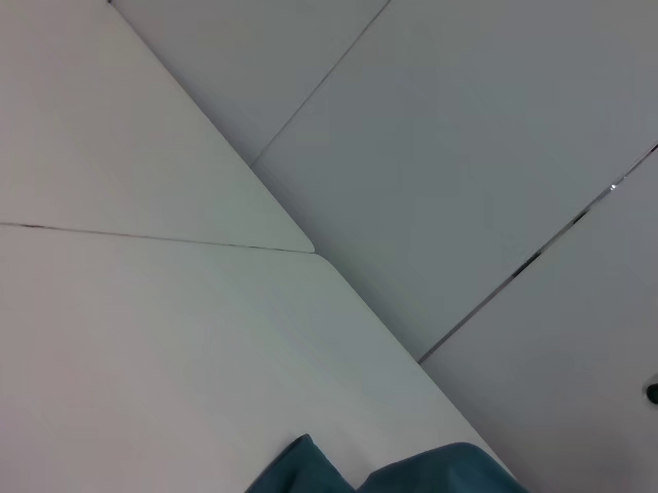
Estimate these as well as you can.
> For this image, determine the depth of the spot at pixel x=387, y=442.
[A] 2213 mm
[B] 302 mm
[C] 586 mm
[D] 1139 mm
C
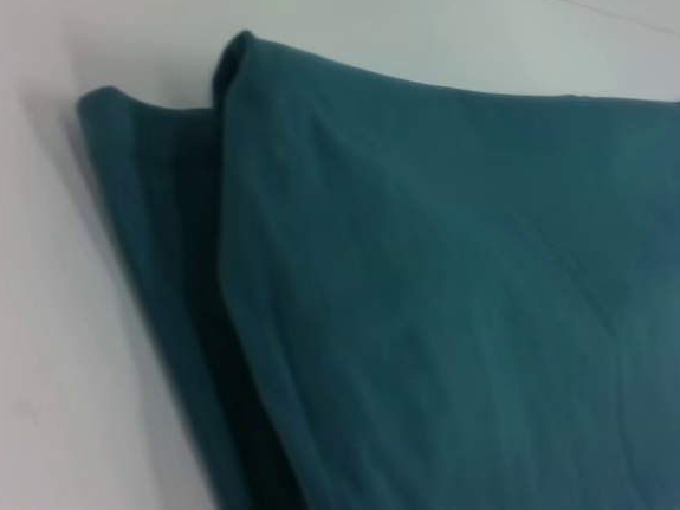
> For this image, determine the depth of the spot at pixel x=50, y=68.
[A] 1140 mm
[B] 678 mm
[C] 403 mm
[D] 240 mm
D
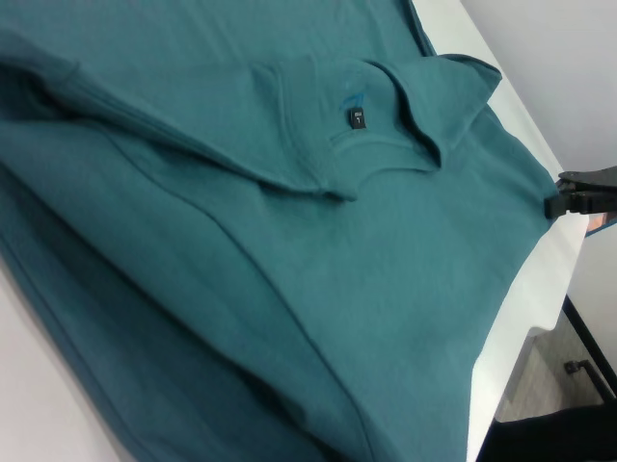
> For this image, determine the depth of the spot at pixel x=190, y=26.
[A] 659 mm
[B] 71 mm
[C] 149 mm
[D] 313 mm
D
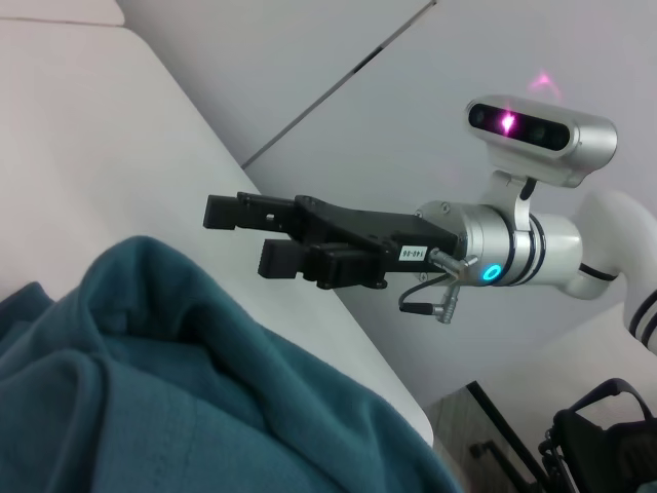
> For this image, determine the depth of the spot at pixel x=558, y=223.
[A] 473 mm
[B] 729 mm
A
